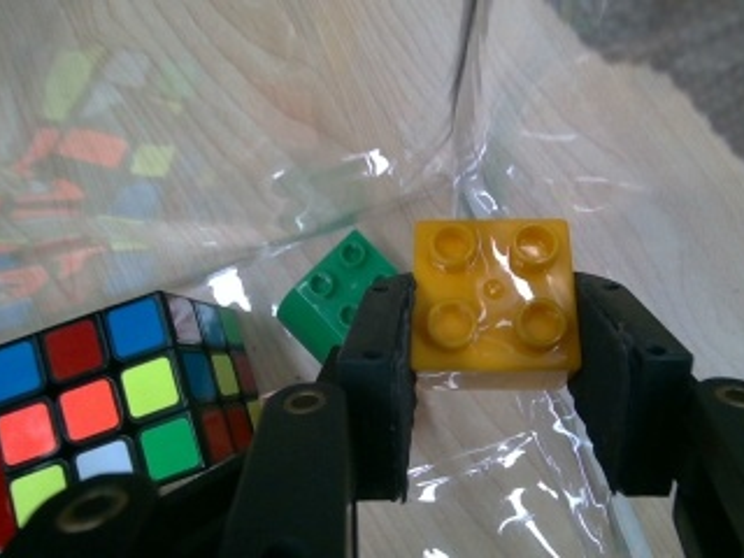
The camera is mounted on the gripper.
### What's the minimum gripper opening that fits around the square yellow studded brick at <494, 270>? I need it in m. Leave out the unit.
0.030

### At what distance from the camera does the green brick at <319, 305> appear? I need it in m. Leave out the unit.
0.187

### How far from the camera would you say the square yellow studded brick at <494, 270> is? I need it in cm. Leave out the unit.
9.7

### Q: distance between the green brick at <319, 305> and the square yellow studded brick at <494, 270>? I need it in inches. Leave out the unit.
4.2

